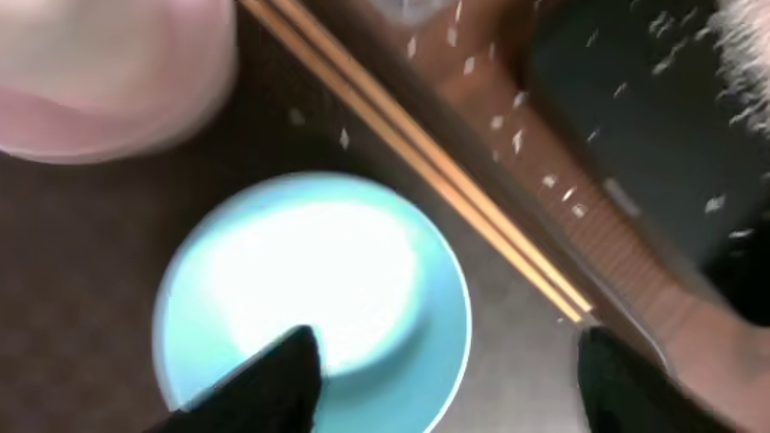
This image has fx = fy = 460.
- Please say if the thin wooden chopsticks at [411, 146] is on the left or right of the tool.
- left
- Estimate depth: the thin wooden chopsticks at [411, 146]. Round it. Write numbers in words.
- twenty-four centimetres
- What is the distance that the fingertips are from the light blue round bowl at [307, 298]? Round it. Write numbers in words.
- fourteen centimetres
